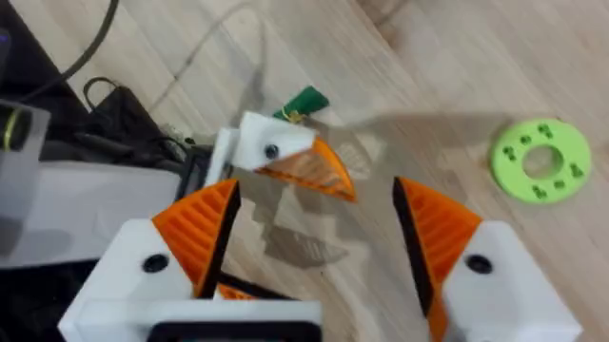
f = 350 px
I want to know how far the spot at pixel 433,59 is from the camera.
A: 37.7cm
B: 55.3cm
A

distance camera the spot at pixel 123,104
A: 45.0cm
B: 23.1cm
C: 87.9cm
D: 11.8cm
A

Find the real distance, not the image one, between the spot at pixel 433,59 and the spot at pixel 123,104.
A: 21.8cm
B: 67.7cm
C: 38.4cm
C

